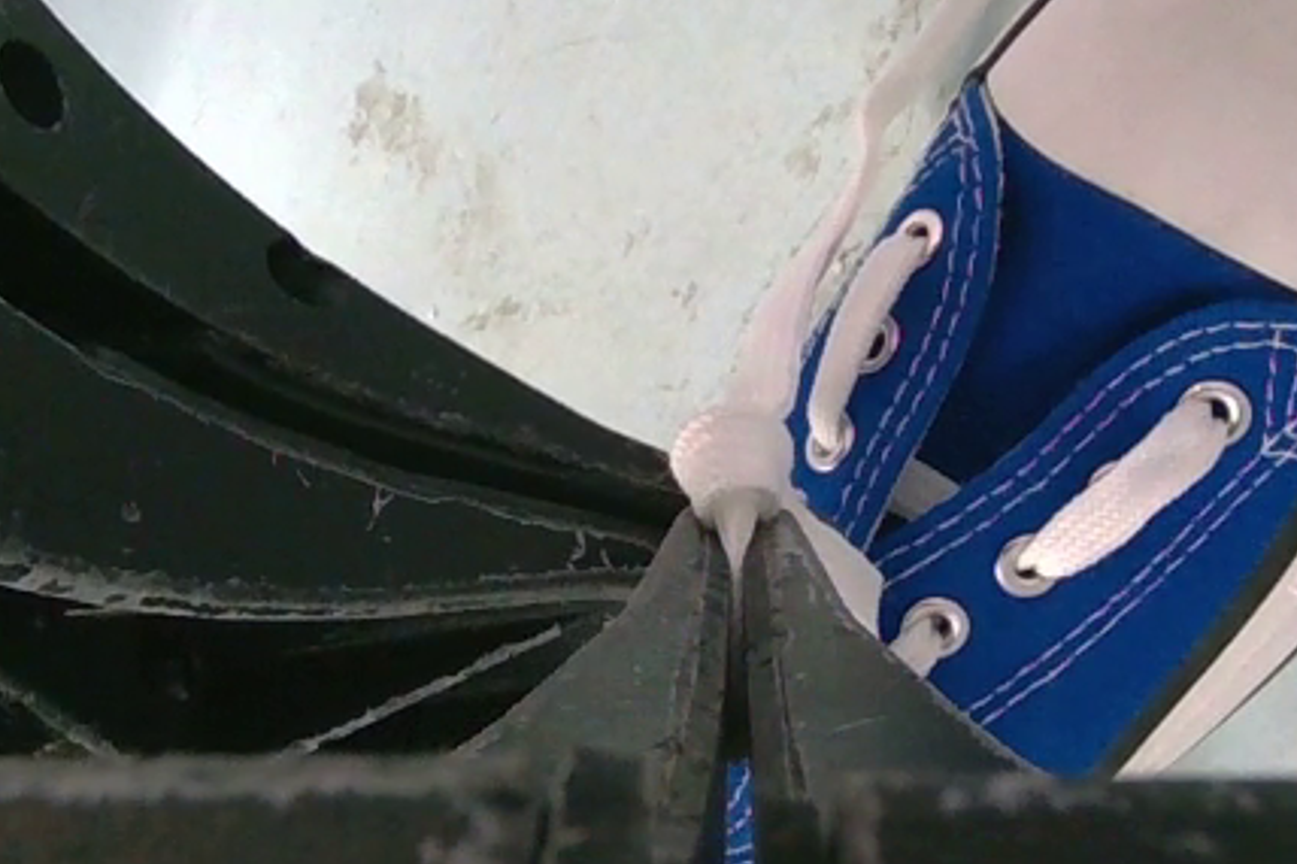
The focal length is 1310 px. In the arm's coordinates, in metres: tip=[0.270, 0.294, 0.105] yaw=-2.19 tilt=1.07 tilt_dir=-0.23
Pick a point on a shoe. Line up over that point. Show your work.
Shoe: pixel (1101, 432)
Spot straight below the gripper: (918, 520)
Error right in the picture ≈ 0.024 m
Error up in the picture ≈ 0.012 m
Picture right, in the arm's axes = (cos(yaw), sin(yaw)) = (cos(-2.19), sin(-2.19)) = (-0.580, -0.814)
Picture up, in the arm's axes = (-sin(yaw), cos(yaw)) = (0.814, -0.580)
Move = error right · picture right + error up · picture up = 0.024 · (-0.580, -0.814) + 0.012 · (0.814, -0.580) = (-0.004, -0.026) m
Target = tip + move = (0.270, 0.294) + (-0.004, -0.026) = (0.266, 0.268) m
Length of the move = √((-0.004)² + (-0.026)²) = 0.026 m
Already lined up (within 0.02 m)? 0.026 ≥ 0.02, so no
